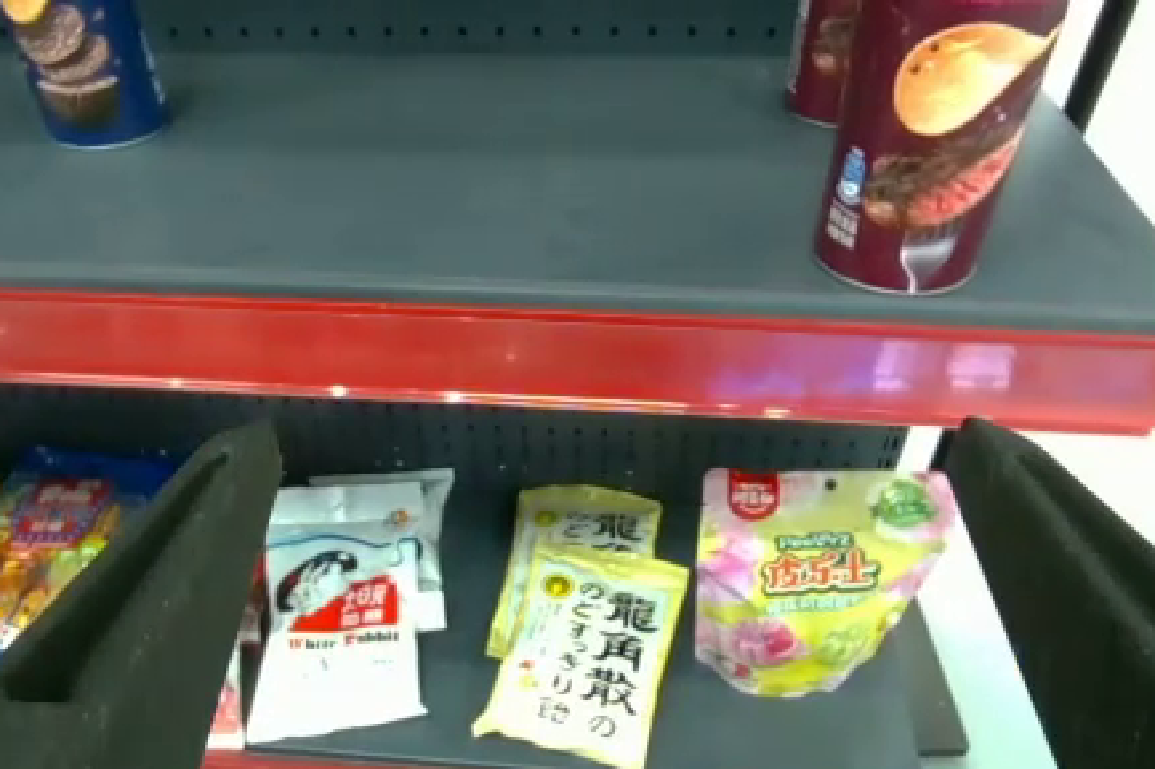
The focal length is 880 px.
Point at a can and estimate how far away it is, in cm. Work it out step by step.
Pixel: (946, 81)
Opposite edges: (841, 119), (1016, 154)
Apparent size = sqrt((1016 - 841)**2 + (154 - 119)**2) = 178 px
Physical size ~ 6.1 cm
Depth = focal length * physical size / apparent size = 880 * 6.1 / 178 = 30.2 cm
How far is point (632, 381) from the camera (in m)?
0.35
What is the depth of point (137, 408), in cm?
83.3
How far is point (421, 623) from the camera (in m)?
0.72
